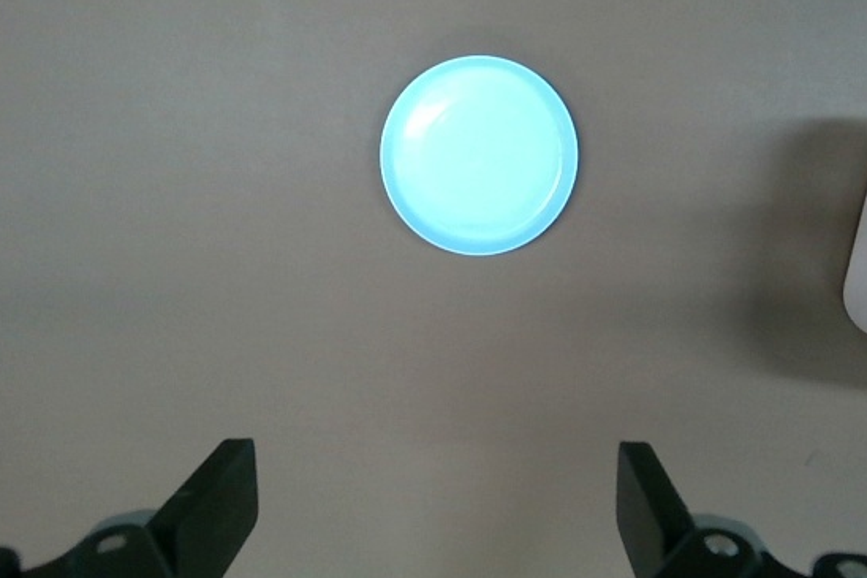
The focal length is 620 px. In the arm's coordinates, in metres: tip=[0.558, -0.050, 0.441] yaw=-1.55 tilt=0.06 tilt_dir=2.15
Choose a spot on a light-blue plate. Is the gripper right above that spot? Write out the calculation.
Light-blue plate: pixel (478, 135)
Going straight down, the gripper lands at: (487, 255)
Gap right in the picture ≈ -0.008 m
Gap up in the picture ≈ 0.114 m
Picture right, in the arm's axes = (cos(yaw), sin(yaw)) = (cos(-1.55), sin(-1.55)) = (0.021, -1.000)
Picture up, in the arm's axes = (-sin(yaw), cos(yaw)) = (1.000, 0.021)
Move = gap right × picture right + gap up × picture up = -0.008 × (0.021, -1.000) + 0.114 × (1.000, 0.021) = (0.114, 0.010) m
Goal = tip + move = (0.558, -0.050) + (0.114, 0.010) = (0.672, -0.040) m
Length of the move = √(0.114² + 0.010²) = 0.114 m
Lined up (within 0.02 m)? 0.114 ≥ 0.02, so no
